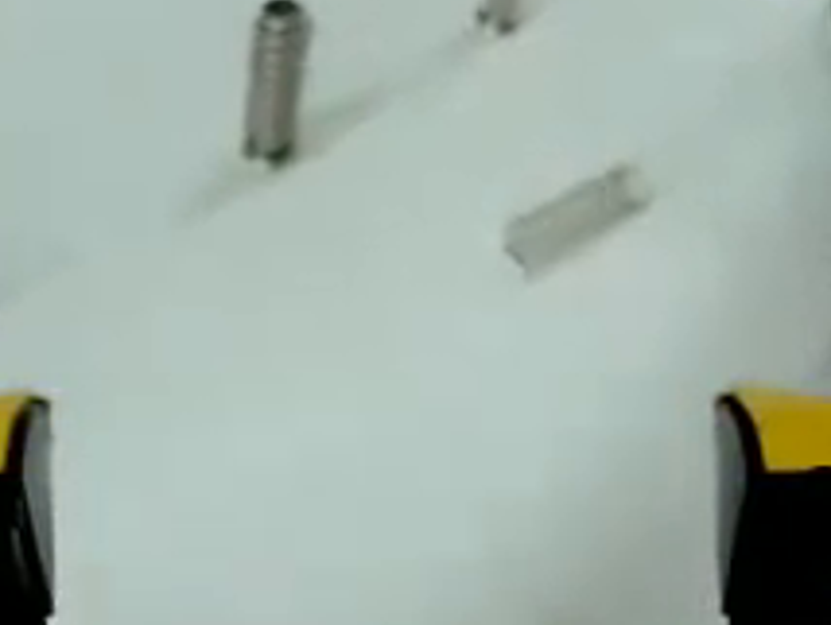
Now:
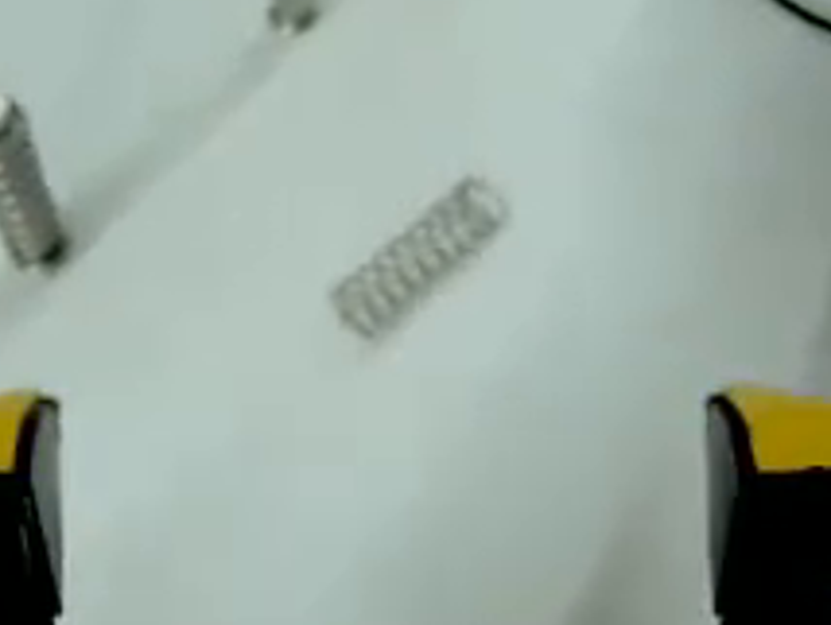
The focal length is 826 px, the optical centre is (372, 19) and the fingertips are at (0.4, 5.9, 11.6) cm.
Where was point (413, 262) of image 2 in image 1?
[569, 222]
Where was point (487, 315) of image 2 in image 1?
[621, 274]
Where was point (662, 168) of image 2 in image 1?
[764, 193]
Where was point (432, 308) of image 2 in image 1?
[580, 262]
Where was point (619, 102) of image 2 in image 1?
[738, 136]
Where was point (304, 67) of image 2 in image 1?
[502, 62]
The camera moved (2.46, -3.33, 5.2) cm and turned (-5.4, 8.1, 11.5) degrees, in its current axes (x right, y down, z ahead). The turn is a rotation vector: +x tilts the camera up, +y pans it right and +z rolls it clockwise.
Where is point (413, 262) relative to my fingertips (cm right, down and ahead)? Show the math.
In image 1: (569, 222)
Lens distortion: small
Without the rotation = (569, 222) rotated by (5.4, -8.1, -11.5) degrees = (474, 108)
Shift in y = 108 − 262 = -154 px
Pixels from centre = 108 − 19 = 89 px
Depth = (focal length × move down − pixels from centre × move ahead) / shift = (826 × (-3.33) − 89 × 5.2) / (-154) = (-2750.58 − 462.8) / (-154) = -3213.38 / (-154) = 20.9 cm
Right of the camera ≈ 1.1 cm
Down from the camera ≈ 6.3 cm
From the fingertips = (right, down, depth) − fingertips = (1.1, 6.3, 20.9) − (0.4, 5.9, 11.6) = (0.7, 0.4, 9.3) cm
Between the fingers? no
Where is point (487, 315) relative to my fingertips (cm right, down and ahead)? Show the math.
In image 1: (621, 274)
Lens distortion: noticeable, but triangulation still works here
Without the rotation = (621, 274) rotated by (5.4, -8.1, -11.5) degrees = (530, 144)
Shift in y = 144 − 315 = -171 px
Pixels from centre = 144 − 19 = 125 px
Depth = (focal length × move down − pixels from centre × move ahead) / shift = (826 × (-3.33) − 125 × 5.2) / (-171) = (-2750.58 − 650) / (-171) = -3400.58 / (-171) = 19.9 cm
Right of the camera ≈ 2.9 cm
Down from the camera ≈ 7.5 cm
From the fingertips = (right, down, depth) − fingertips = (2.9, 7.5, 19.9) − (0.4, 5.9, 11.6) = (2.5, 1.6, 8.3) cm
Between the fingers? no
